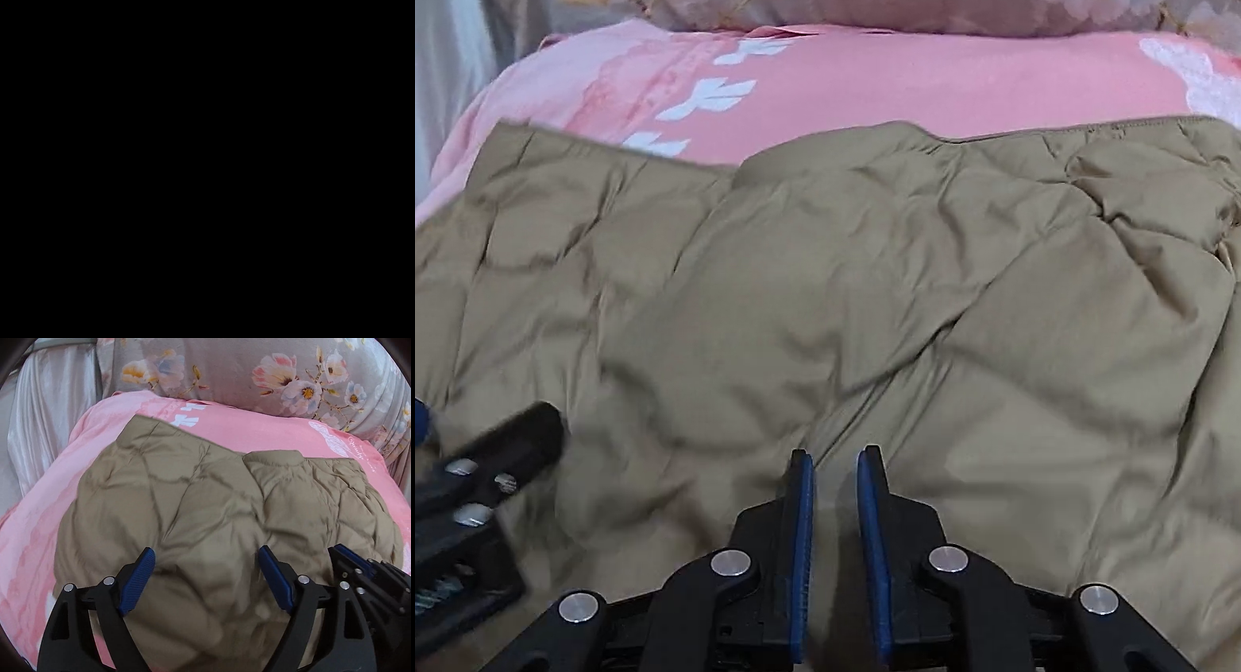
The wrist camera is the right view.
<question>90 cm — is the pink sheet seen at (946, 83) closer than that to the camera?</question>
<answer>yes</answer>
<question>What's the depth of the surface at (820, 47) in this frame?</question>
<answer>54.4 cm</answer>
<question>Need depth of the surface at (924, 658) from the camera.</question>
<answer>6.1 cm</answer>
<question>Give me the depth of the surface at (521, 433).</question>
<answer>11.4 cm</answer>
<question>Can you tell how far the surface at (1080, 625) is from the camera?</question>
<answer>5.7 cm</answer>
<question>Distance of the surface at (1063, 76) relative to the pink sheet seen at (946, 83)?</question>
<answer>12.1 cm</answer>
